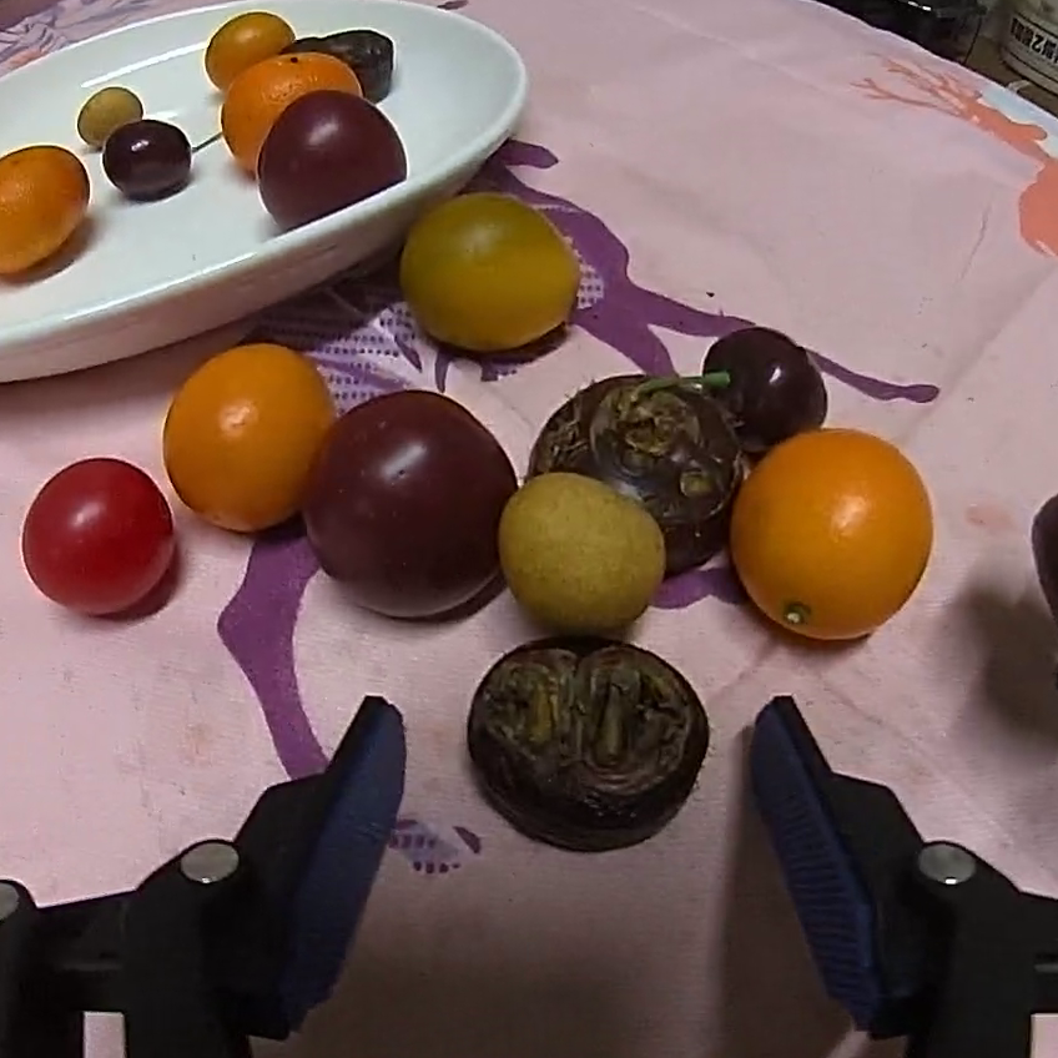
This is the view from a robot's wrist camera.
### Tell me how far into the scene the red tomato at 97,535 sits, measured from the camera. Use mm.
Close to 117 millimeters.

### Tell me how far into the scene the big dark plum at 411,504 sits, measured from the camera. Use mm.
Close to 118 millimeters.

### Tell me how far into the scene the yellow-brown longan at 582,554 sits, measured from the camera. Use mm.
Close to 113 millimeters.

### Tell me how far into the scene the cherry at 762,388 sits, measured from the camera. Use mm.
Close to 152 millimeters.

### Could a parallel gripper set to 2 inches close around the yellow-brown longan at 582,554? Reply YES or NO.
YES

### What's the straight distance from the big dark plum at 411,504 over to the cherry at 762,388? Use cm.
About 7.7 centimeters apart.

